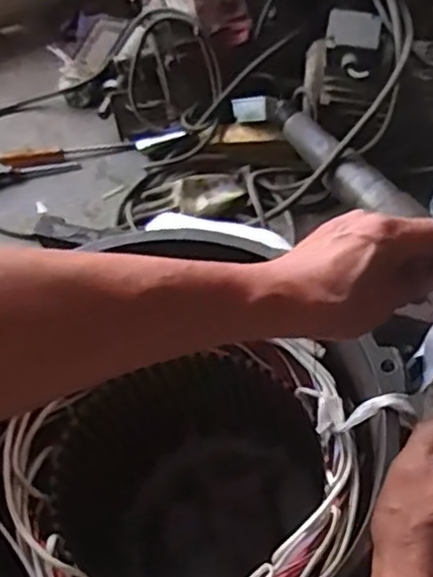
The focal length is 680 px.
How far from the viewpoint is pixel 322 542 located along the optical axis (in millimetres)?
510

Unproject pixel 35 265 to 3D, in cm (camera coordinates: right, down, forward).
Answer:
(-8.2, -0.8, 34.4)

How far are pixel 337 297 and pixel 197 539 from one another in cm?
58.2

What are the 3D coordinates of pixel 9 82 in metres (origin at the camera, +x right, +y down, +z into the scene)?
(-0.352, -0.350, 1.374)

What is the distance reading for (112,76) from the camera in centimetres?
128.0

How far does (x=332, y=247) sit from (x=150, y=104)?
92.5cm

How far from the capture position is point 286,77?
46.96 inches

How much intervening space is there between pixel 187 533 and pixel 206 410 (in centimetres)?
16.4

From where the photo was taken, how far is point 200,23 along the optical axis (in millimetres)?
1171

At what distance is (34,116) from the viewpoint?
1.355 m

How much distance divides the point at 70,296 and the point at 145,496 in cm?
59.2

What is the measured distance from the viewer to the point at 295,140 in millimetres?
1096

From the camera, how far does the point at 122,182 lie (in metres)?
1.229

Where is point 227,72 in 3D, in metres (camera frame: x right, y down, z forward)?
(0.028, -0.336, 1.170)

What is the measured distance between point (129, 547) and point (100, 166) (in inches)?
26.83

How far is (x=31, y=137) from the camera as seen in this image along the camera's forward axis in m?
1.356

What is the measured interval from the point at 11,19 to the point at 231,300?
1.223m

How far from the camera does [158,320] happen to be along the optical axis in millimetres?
373
